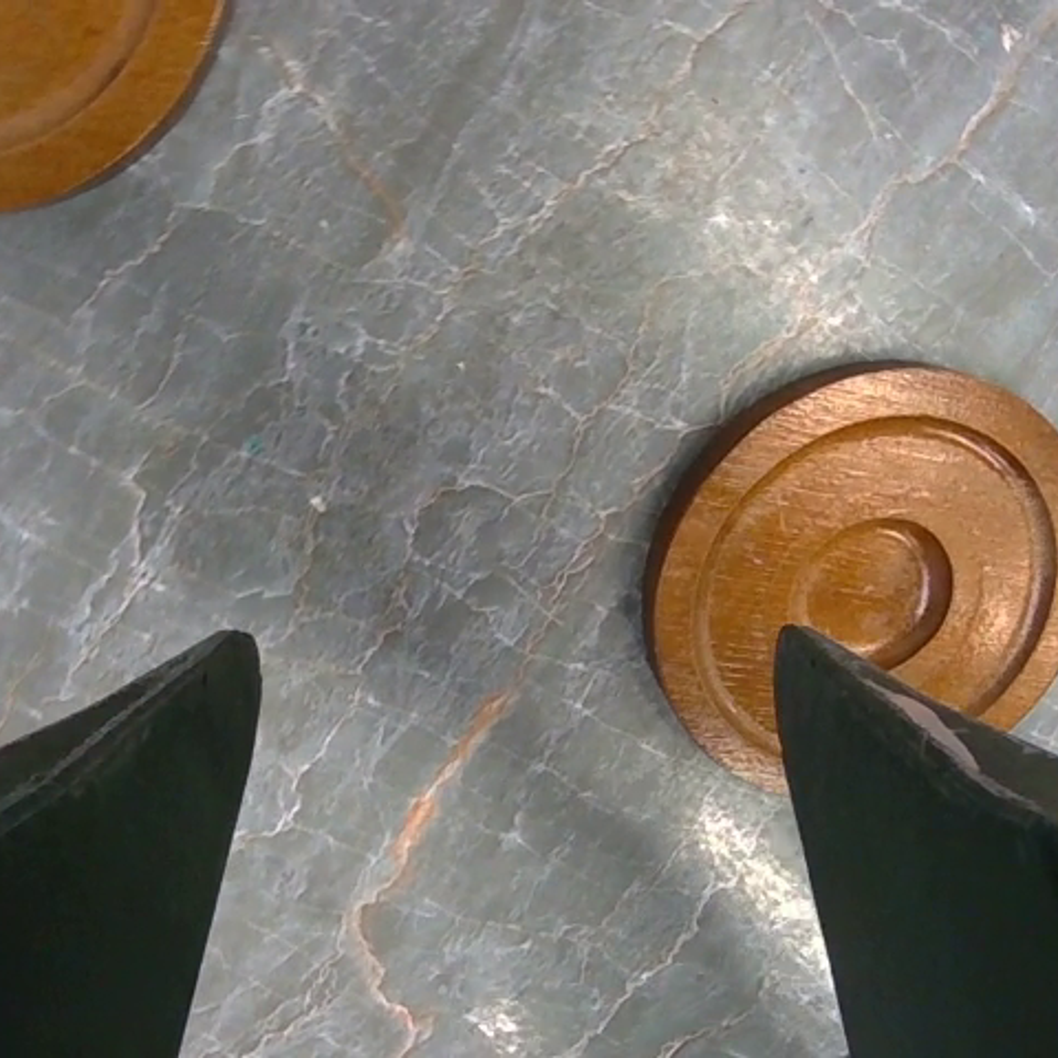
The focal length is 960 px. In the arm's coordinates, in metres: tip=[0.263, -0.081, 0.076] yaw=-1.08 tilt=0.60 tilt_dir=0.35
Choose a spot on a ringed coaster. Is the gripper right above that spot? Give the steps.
Ringed coaster: at (882, 508)
Going straight down, the gripper lands at: (484, 527)
Gap right in the image ≈ 0.090 m
Gap up in the image ≈ 0.003 m
Image right, in the arm's axes = (cos(yaw), sin(yaw)) = (cos(-1.08), sin(-1.08)) = (0.471, -0.882)
Image up, in the arm's axes = (-sin(yaw), cos(yaw)) = (0.882, 0.471)
Move = gap right × image right + gap up × image up = 0.090 × (0.471, -0.882) + 0.003 × (0.882, 0.471) = (0.045, -0.078) m
New position = tip + move = (0.263, -0.081) + (0.045, -0.078) = (0.308, -0.159) m
Length of the move = √(0.045² + (-0.078)²) = 0.090 m
Lined up (within 0.02 m)? 0.090 ≥ 0.02, so no
